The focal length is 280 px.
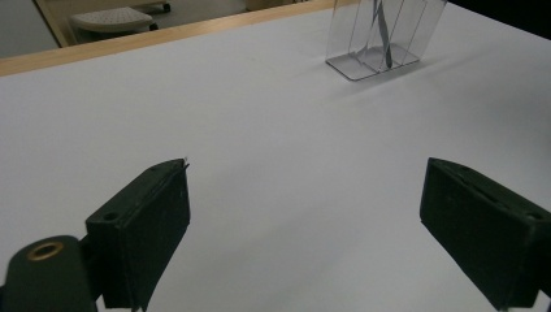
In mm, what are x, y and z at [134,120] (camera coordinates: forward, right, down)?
(277, -140, -35)

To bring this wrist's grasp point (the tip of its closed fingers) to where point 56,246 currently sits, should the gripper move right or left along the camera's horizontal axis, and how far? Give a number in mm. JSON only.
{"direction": "left", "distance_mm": 57}

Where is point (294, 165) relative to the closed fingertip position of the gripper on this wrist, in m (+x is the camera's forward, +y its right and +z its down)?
(0.132, 0.006, 0.001)

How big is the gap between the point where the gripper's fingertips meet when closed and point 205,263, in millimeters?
110

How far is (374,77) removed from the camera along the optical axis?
348mm

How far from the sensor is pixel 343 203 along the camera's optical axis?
220 mm

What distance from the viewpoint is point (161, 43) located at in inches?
16.73

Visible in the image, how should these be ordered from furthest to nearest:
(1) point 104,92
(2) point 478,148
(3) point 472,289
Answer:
(1) point 104,92, (2) point 478,148, (3) point 472,289

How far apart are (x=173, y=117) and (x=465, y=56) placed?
40.3 centimetres

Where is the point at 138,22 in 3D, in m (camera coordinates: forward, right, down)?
(1.585, -0.779, -0.753)

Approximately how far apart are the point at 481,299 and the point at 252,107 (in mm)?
242

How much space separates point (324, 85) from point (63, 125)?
0.899ft

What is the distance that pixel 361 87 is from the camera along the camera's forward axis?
0.33 meters

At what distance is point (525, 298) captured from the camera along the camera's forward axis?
65mm

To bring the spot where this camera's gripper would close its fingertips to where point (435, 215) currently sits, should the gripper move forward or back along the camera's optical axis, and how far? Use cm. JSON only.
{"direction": "back", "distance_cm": 2.4}

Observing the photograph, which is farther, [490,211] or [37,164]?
[37,164]

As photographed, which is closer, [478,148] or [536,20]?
[478,148]

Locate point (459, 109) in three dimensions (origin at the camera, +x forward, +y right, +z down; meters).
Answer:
(0.309, 0.203, -0.051)

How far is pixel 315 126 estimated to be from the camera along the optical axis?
0.28 meters

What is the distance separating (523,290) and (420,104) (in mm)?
285

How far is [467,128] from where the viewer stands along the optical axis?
0.949 ft

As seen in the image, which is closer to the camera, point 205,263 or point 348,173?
point 205,263

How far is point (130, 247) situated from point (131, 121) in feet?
0.80

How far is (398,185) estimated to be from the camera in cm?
23.5

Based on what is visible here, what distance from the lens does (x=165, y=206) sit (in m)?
0.08

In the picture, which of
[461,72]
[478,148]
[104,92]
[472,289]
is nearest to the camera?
[472,289]

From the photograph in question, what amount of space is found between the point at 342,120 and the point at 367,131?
1.09 inches
